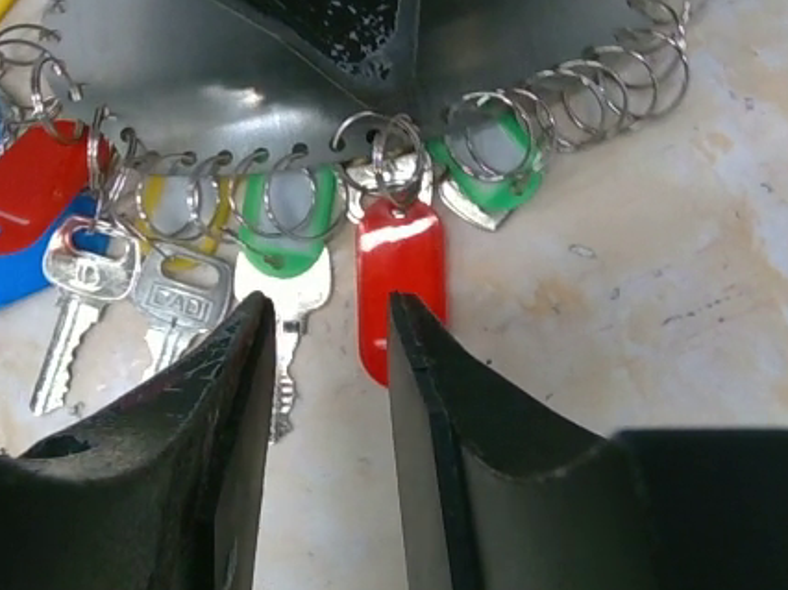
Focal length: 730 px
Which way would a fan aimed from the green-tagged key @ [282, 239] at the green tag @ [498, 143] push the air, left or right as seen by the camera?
right
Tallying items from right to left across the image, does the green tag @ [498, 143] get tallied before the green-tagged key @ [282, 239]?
yes
